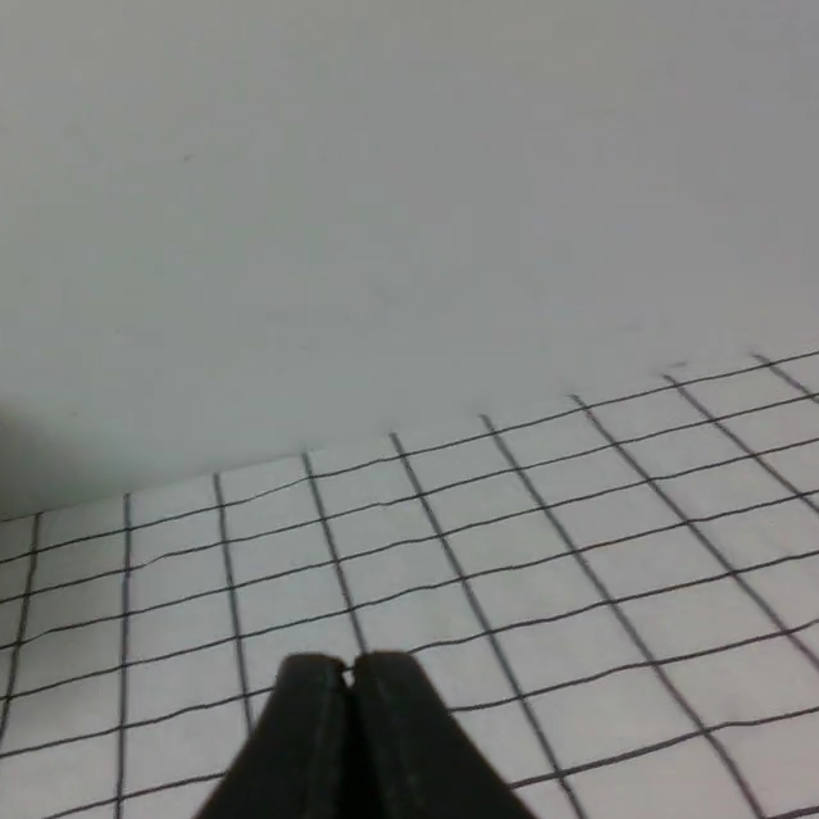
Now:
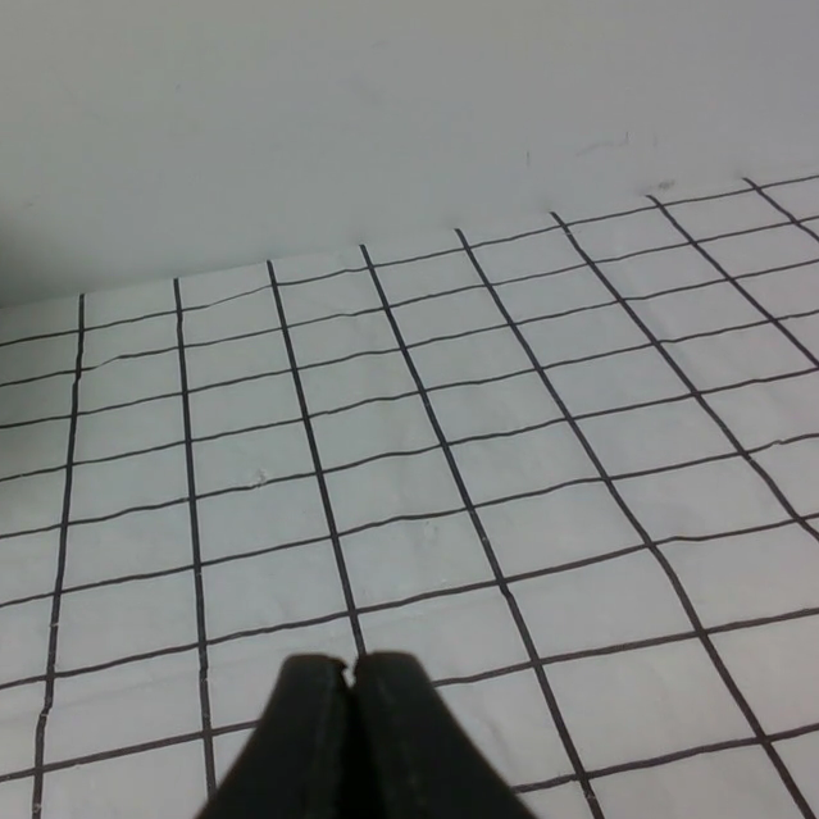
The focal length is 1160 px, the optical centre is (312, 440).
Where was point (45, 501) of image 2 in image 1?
[102, 704]
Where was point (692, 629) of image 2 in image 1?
out of view
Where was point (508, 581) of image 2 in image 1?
[565, 773]
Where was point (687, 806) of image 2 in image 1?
out of view
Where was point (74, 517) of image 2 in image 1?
[131, 719]
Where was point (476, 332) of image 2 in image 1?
[510, 517]
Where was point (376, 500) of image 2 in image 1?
hidden
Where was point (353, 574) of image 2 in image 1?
hidden
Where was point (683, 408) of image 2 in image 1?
[722, 587]
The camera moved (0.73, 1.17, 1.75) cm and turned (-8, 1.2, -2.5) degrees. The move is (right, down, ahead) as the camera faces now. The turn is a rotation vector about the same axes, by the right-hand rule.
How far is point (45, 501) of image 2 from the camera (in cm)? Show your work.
Match in image 1: (102, 704)
Lens distortion: small
Corrected for the turn = (102, 704) rotated by (8, -1.2, 2.5) degrees = (74, 529)
Shift in x = 74 − 45 = 29 px
Pixels from centre = 74 − 312 = -238 px
Depth = (focal length × move right − pixels from centre × move ahead) ÷ shift = (1160 × 0.73 − (-238) × 1.75) ÷ 29 = (846.8 − (-416.5)) ÷ 29 = 1263.3 ÷ 29 = 43.6 cm
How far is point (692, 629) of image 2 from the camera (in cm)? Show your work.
Match in image 1: out of view, so can't triangulate
Estimated depth ≈ 33.3 cm
